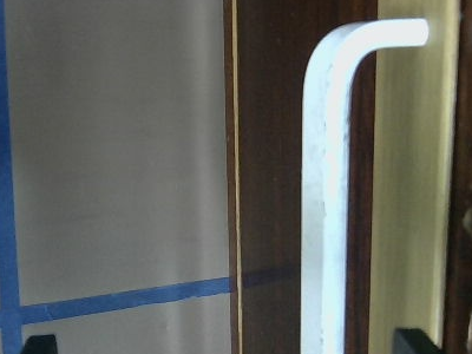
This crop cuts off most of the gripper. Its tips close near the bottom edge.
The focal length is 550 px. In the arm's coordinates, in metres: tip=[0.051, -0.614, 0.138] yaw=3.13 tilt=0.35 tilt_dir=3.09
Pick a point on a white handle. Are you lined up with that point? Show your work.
White handle: at (339, 53)
Going straight down, the gripper lands at: (112, 225)
Error right in the image ≈ 0.026 m
Error up in the image ≈ 0.083 m
Image right, in the arm's axes = (cos(yaw), sin(yaw)) = (cos(3.13), sin(3.13)) = (-1.000, 0.012)
Image up, in the arm's axes = (-sin(yaw), cos(yaw)) = (-0.012, -1.000)
Move = error right · image right + error up · image up = 0.026 · (-1.000, 0.012) + 0.083 · (-0.012, -1.000) = (-0.027, -0.083) m
Goal = tip + move = (0.051, -0.614) + (-0.027, -0.083) = (0.024, -0.697) m
Length of the move = √((-0.027)² + (-0.083)²) = 0.087 m
Lined up (within 0.02 m)? 0.087 ≥ 0.02, so no
